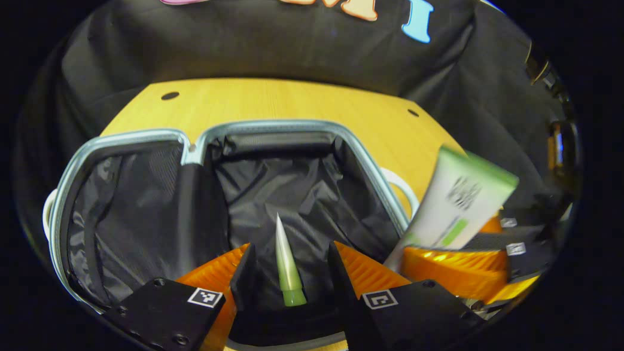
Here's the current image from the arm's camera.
**Is it the surface at (386,289) or the surface at (316,103) that's closer to the camera?**
surface at (386,289)

**Is the surface at (278,299) or is the surface at (229,154) the farther one from the camera?**
surface at (229,154)

**How much distance lies between the surface at (386,289) and the surface at (229,154), point to point? (Unit: inches)**
11

**Checking: how far is the surface at (229,203) from my camera right now? (Unit: inches)**
9

**What's the z-distance of the surface at (224,67) from the camera? (Unit: inches)**
18

**Compute the depth of the surface at (228,237) in camera coordinates. (Unit: inches)**
8

**How much distance lies between the surface at (229,203) and the surface at (224,67), point to point? (Unit: inches)**
20

**Based on this photo, what's the distance between the surface at (278,299) and the surface at (316,103)? (Unit: inches)**
20

